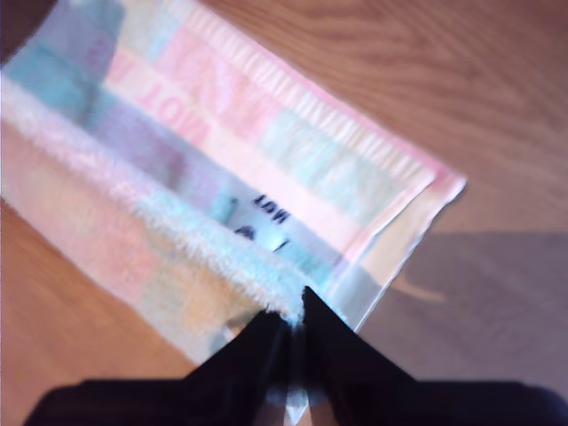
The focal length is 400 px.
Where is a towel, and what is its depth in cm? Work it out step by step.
Pixel: (178, 177)
Edges: (10, 58), (378, 301)
Size in pixels = sqrt((378 - 10)**2 + (301 - 58)**2) = 441 px
Actual size ~ 24.6 cm
Distance = focal length * actual size / size in pixels = 400 * 24.6 / 441 = 22.3 cm
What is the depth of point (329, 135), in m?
0.206
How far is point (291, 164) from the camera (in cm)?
20.5
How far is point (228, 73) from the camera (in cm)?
21.6
